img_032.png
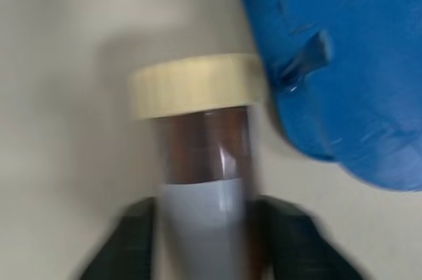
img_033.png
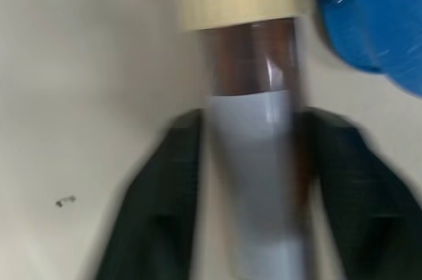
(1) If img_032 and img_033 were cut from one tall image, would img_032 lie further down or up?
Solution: up
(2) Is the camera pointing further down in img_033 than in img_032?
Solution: yes
